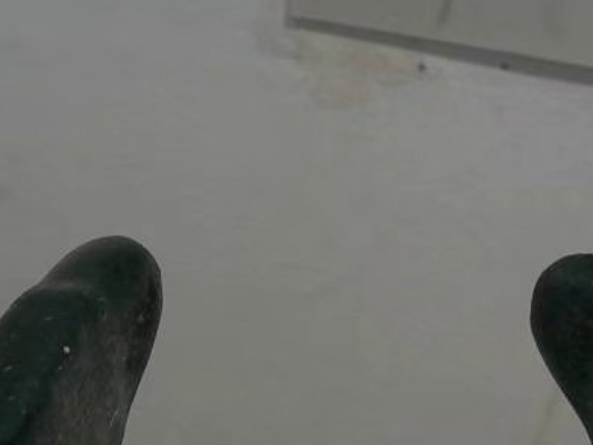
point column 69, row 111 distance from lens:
41.7 centimeters.
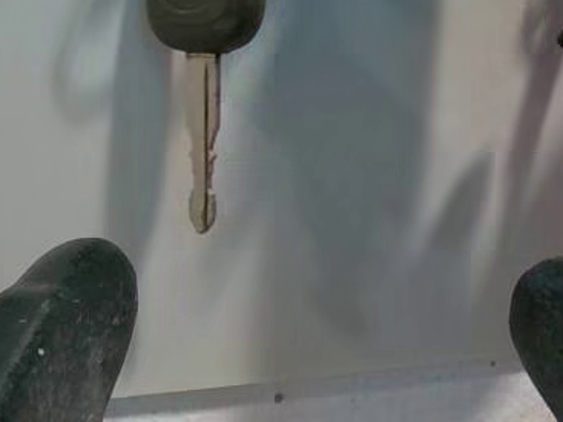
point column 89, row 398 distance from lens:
8.2 centimeters.
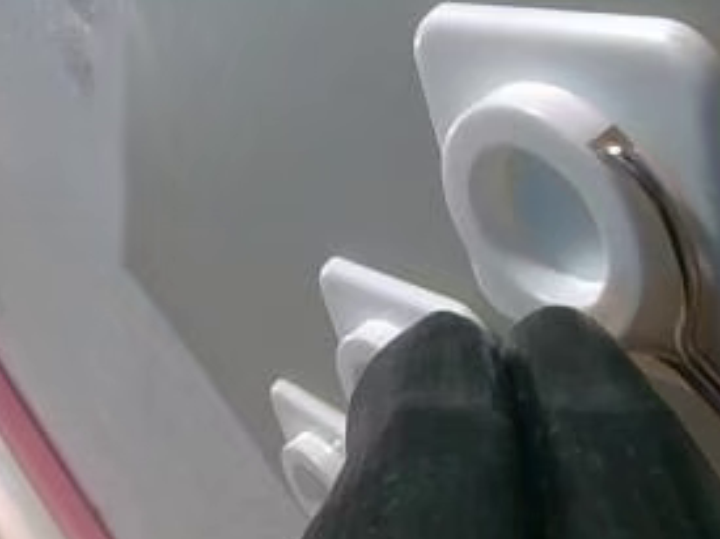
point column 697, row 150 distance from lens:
9.2 centimeters.
